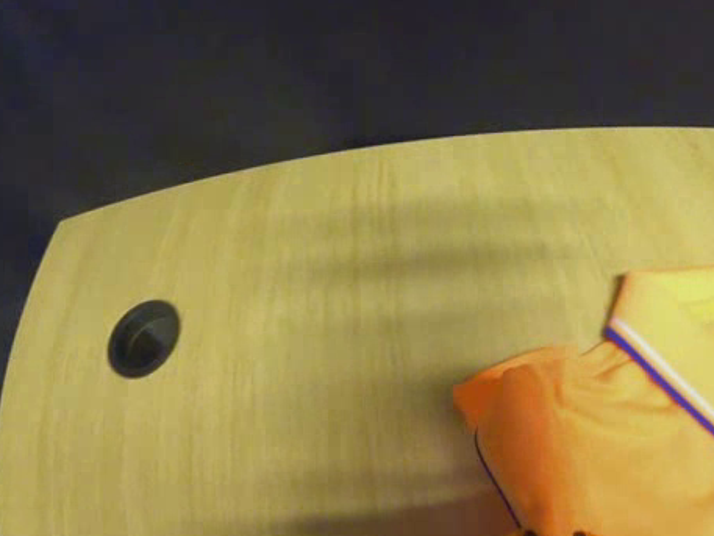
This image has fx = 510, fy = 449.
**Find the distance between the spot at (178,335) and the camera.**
30.6 centimeters.

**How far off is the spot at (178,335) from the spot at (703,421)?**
30.5 centimeters.

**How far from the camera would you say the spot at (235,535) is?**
21.8 centimeters.

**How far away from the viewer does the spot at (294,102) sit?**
33.7 centimeters.

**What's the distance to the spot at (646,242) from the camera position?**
26.6 centimeters.

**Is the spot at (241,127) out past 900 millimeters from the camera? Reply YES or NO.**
NO.

